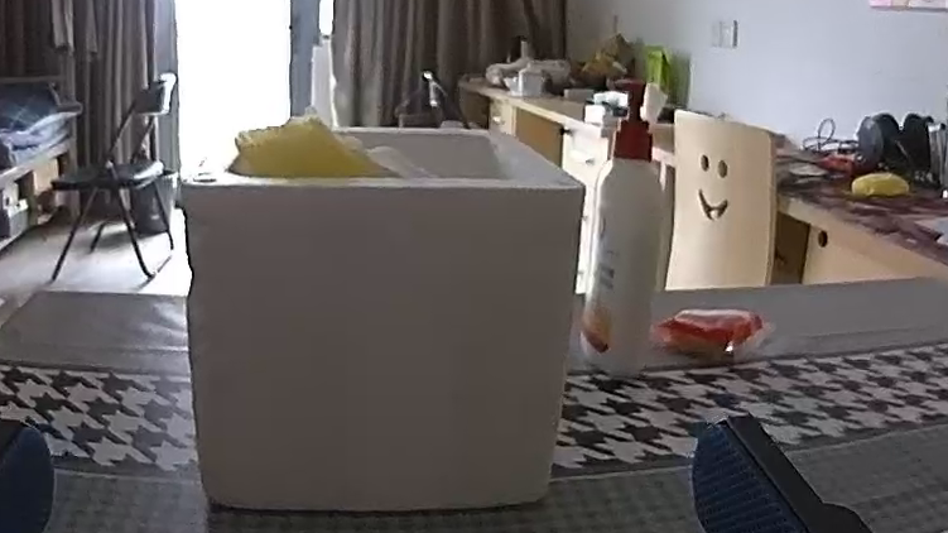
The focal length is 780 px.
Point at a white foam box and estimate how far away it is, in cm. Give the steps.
Location: (375, 329)
Opposite edges: (188, 320), (572, 320)
Apparent span = 572 − 188 = 384 px
Physical span ≈ 16.3 cm
Distance from the camera = focal length × physical span / apparent span = 780 × 16.3 / 384 = 33.1 cm
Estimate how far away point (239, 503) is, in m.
0.337
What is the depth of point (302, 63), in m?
3.917
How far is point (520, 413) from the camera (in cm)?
33.3
